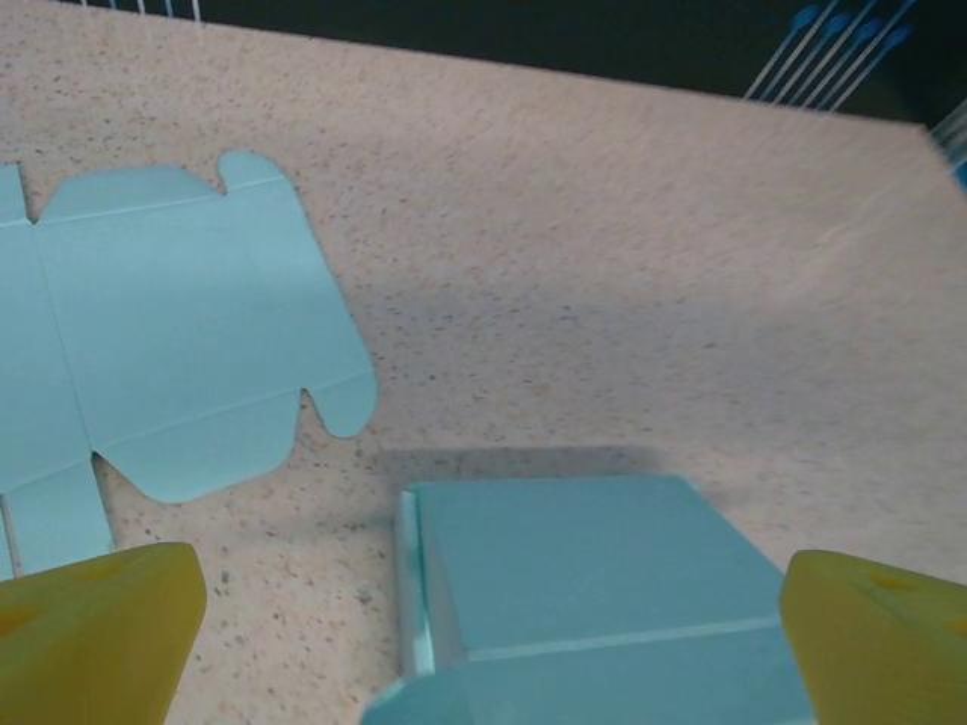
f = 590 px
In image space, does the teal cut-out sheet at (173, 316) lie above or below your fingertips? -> The teal cut-out sheet at (173, 316) appears above the fingertips in the image.
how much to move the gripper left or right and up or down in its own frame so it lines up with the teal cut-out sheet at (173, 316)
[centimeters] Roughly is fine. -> Go 18 centimeters left and 5 centimeters down.
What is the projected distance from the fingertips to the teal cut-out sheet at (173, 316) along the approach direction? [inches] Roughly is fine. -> Still 9 inches.
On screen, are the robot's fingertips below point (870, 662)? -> No.
